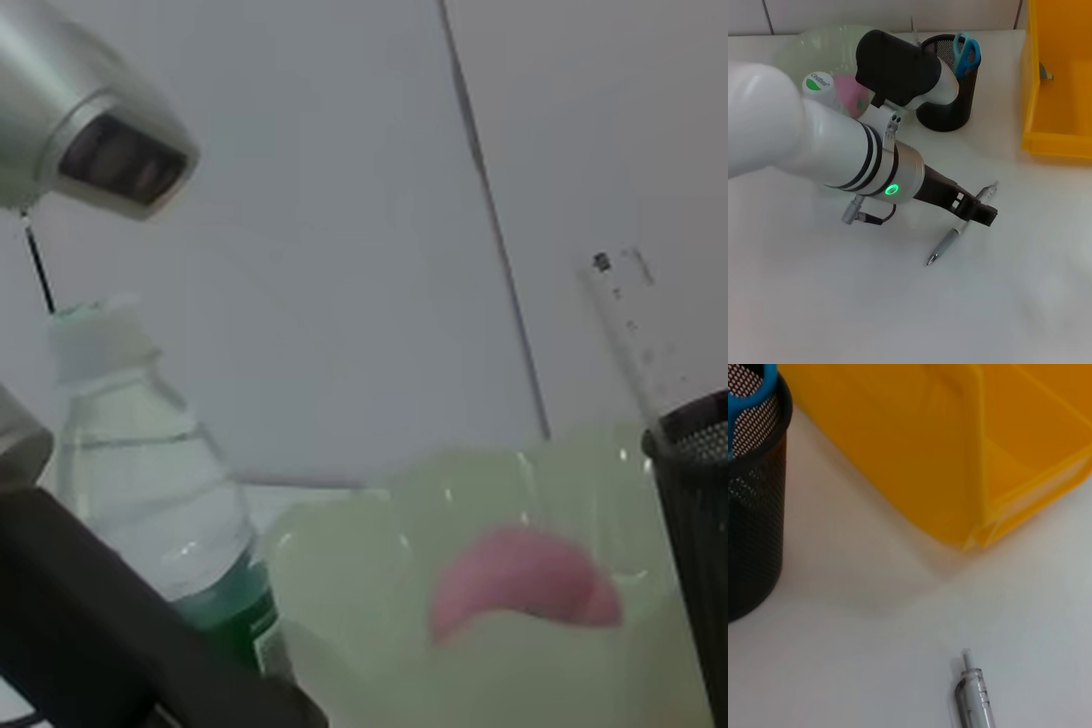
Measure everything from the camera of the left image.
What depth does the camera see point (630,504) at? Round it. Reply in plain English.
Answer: Estimated at 67 cm.
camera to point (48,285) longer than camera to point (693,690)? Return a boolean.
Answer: true
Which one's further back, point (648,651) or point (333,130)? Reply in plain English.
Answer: My answer is point (333,130).
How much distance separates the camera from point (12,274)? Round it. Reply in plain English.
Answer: Estimated at 108 cm.
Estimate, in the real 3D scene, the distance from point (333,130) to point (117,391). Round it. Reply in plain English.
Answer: That's roughly 38 cm.
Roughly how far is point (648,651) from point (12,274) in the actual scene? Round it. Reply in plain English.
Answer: 65 cm
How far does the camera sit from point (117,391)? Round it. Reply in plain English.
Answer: About 49 cm.
